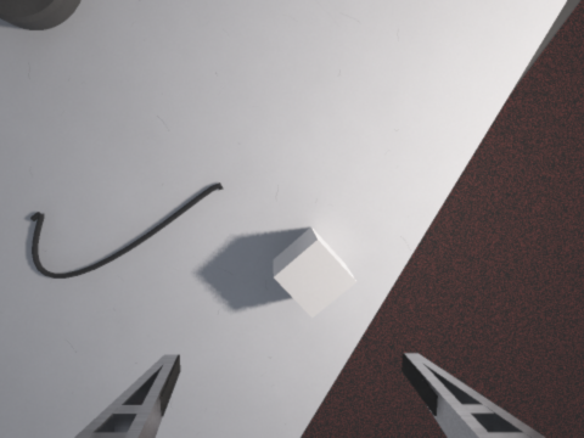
1. The gripper tips — how far from the block?
~149 millimetres
2. How much farther forward along the approach axis is the spot at 57,434 than the fingertips?
~206 millimetres
3. Left/right offset of the spot at 293,416 with respect to the end effector?
24 millimetres to the right
4. How far left or right of the fingertips is the spot at 106,298?
149 millimetres to the left
